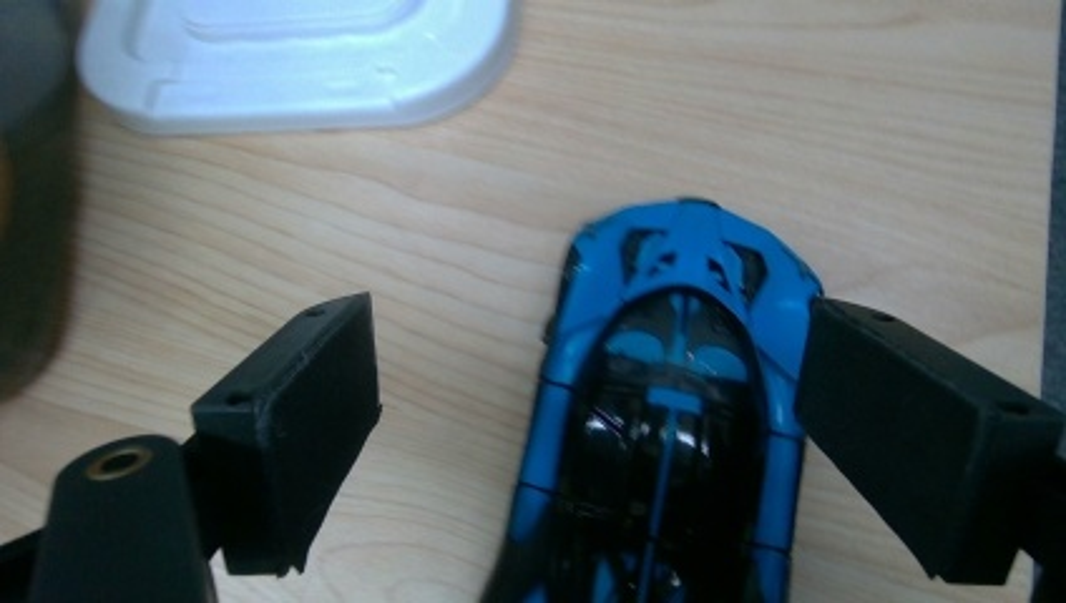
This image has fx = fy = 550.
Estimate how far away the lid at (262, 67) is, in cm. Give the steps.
True size ~ 16.3 cm
Edge pixels: (79, 67), (506, 67)
Apparent size = 506 - 79 = 427 px
Distance = focal length * true size / apparent size = 550 * 16.3 / 427 = 21.0 cm
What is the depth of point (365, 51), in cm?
19.7
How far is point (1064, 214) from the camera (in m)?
0.16
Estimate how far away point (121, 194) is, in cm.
19.8
